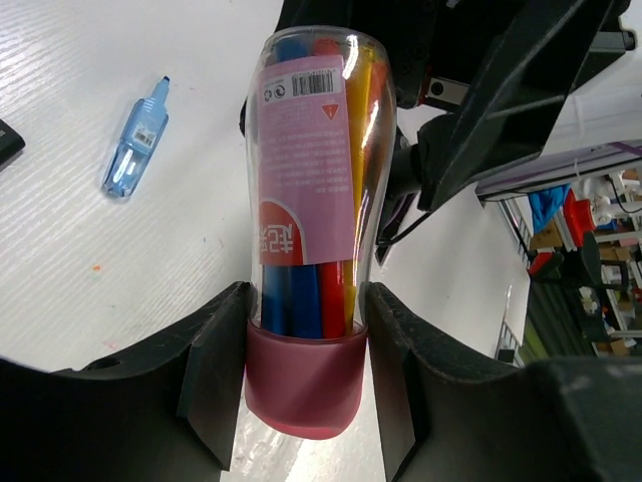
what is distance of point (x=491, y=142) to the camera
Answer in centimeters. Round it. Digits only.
13
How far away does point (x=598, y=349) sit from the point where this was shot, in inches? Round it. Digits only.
201
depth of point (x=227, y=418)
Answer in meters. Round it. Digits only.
0.11
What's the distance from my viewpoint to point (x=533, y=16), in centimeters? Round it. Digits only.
12
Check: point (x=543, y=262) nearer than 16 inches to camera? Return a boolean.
false
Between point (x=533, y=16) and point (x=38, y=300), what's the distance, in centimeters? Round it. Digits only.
30
